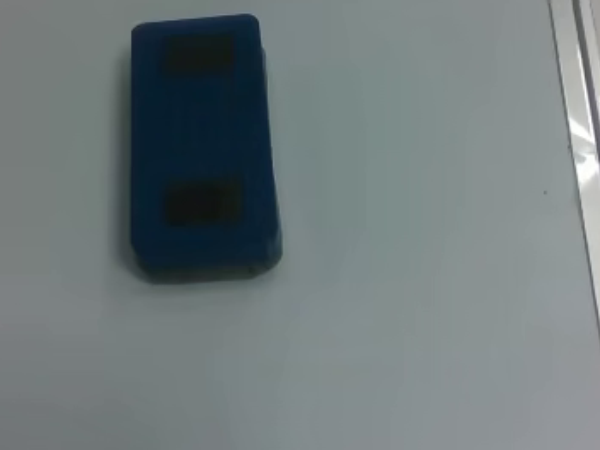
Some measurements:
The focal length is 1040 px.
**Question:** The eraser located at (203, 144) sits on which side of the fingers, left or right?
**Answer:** Should be left.

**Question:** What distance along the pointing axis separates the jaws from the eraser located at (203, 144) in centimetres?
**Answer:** About 26.9 centimeters, forward only.

